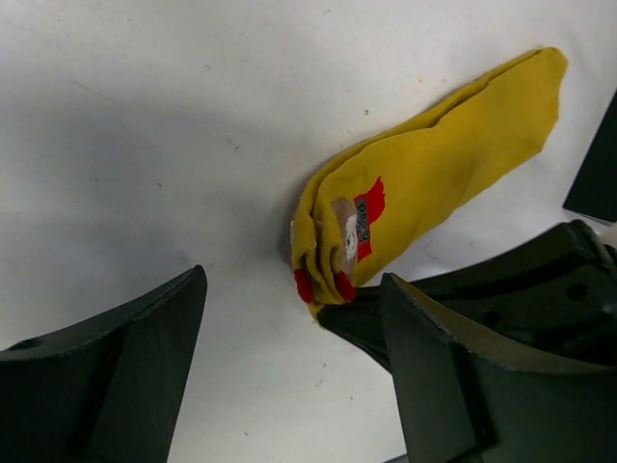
Q: Now find how far point <89, 120> is from the yellow sock seen at <435, 183>. I need it in cm. A rough figure will do.
A: 19
Q: Which is the closer of the two, point <284, 221> or the yellow sock seen at <435, 183>?
A: point <284, 221>
Q: Relative to the camera, is point <89, 120> farther off than point <240, 113>? Reply YES or NO.
A: NO.
Q: Could you estimate how much farther point <323, 97> is from the camera than point <603, 289> in cm? A rough figure will do.
A: 4
Q: distance camera point <49, 258>
I need it in cm. A rough figure will do.
A: 14
Q: How far off is point <191, 174> from whoever took this picture in cm? A rough figure will do.
A: 15
